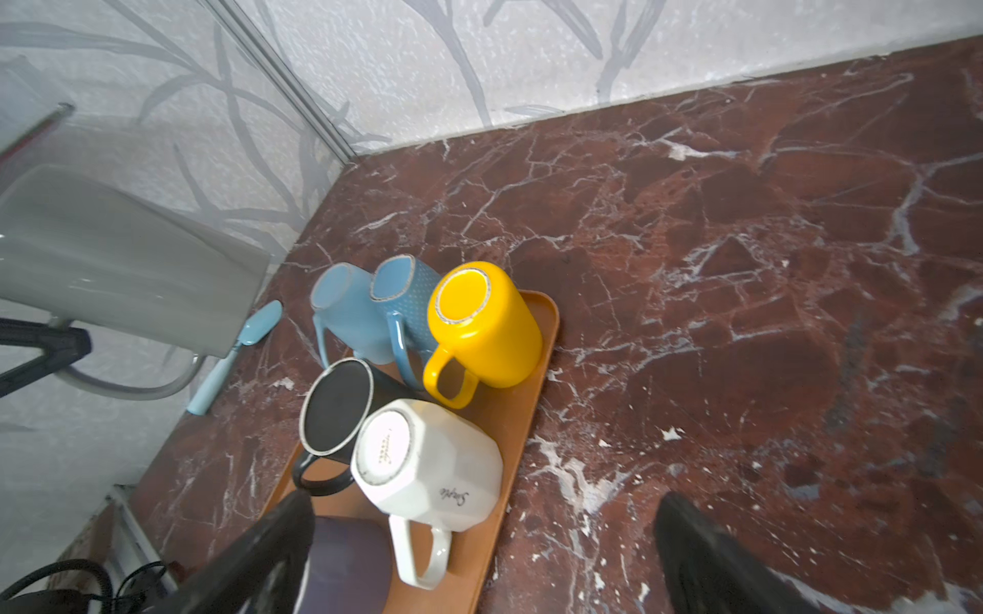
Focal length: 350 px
Q1. The white mug at column 425, row 459: nearer than 3 inches to the end effector's fingertips?
A1. no

Q2. 4.2 inches forward along the gripper axis — would that still leave it short of the light blue mug at column 346, row 312?
A2. yes

Q3. Lateral offset direction of the light blue mug at column 346, row 312 relative to the TCP: left or right? Use a full sentence.
A3. Measured against the claw, the light blue mug at column 346, row 312 lies left.

